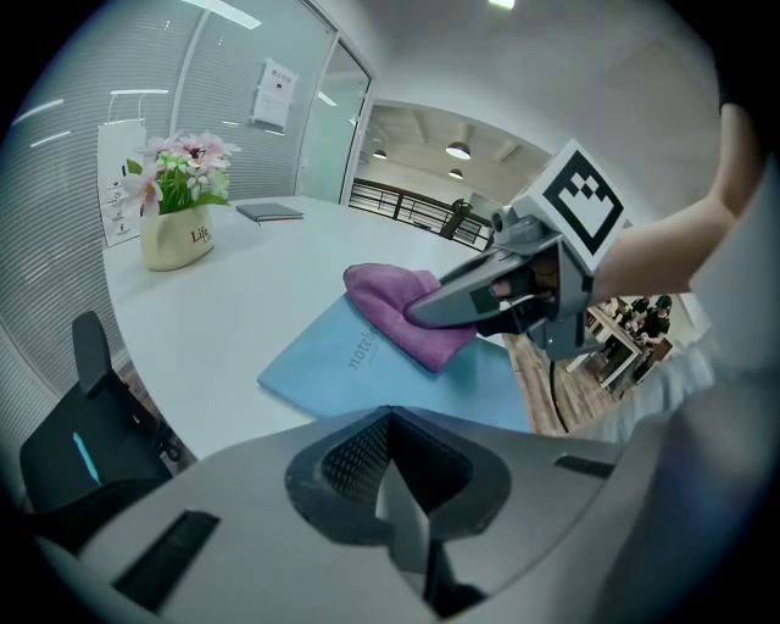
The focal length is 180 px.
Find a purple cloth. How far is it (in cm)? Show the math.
Location: (380, 291)
Edge pixels: (381, 332), (435, 278)
Size in the image = √((435 − 381)² + (332 − 278)²) = 76 px
Physical size ≈ 7.3 cm
Depth = focal length × physical size ÷ size in the image = 180 × 7.3 ÷ 76 = 17.3 cm
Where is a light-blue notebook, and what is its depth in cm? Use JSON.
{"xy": [339, 367], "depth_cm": 13.1}
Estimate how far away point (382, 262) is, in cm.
34.5
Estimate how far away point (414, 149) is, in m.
3.282
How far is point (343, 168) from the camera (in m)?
2.050
